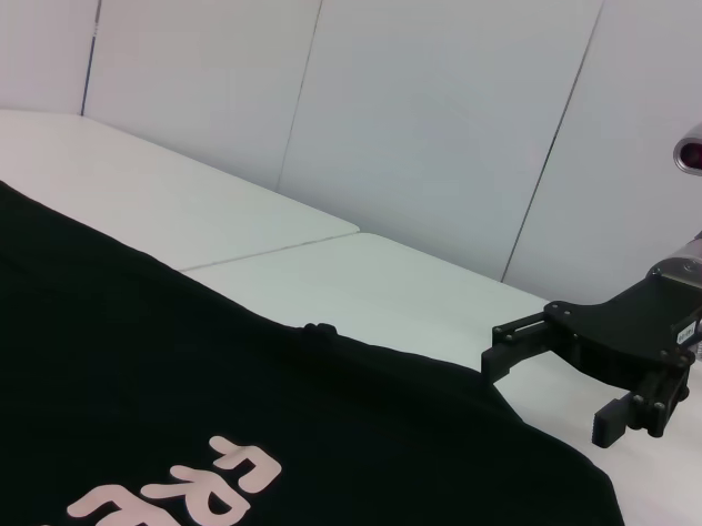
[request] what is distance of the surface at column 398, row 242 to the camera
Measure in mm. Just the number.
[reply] 976
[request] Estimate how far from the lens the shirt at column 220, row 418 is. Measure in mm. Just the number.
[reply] 402
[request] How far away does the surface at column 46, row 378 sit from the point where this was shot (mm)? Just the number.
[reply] 392
